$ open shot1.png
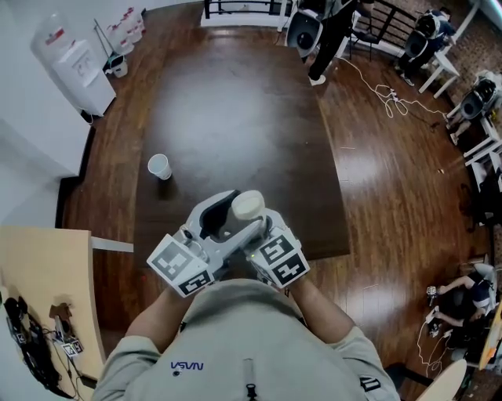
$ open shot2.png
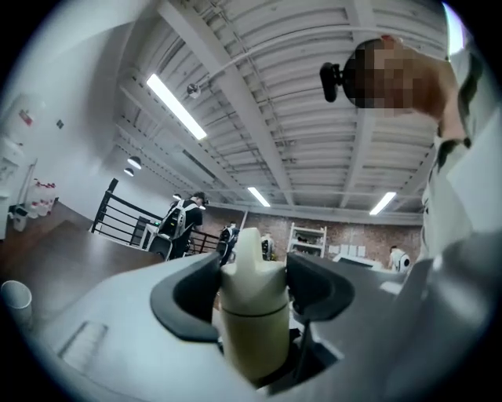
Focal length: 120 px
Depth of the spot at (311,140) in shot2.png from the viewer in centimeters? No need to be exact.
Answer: 180
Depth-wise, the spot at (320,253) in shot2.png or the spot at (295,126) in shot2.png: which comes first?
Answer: spot at (295,126) in shot2.png
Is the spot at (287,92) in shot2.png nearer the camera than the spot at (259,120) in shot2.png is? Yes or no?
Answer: Yes.
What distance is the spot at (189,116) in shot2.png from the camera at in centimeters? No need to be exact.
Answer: 132
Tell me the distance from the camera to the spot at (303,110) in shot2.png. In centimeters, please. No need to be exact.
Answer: 140
